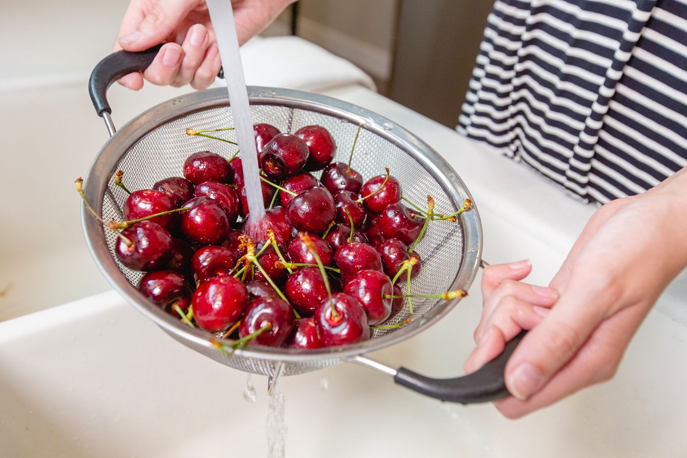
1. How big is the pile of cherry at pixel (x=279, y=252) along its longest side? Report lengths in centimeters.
About 18.3 centimeters
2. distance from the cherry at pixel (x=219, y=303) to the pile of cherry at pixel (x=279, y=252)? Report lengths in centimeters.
About 4.4 centimeters
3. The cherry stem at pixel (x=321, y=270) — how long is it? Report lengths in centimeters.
About 3.9 centimeters
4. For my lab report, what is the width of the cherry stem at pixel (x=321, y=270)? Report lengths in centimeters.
About 0.2 centimeters
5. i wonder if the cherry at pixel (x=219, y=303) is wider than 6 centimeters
Nope
